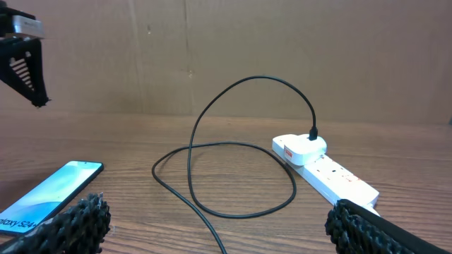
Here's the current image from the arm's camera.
(1) From the camera's view, if the gripper moved a little leftward, would the space between it and the phone get larger or smaller?
Solution: Smaller
(2) Drawing a vertical divider line midway between the white power strip and the phone, which side of it is the phone on, right or left?
Solution: Left
(3) From the camera's view, if a tape measure were pulled out from the gripper to reach the white power strip, which way would it extend, right or left?
Solution: Right
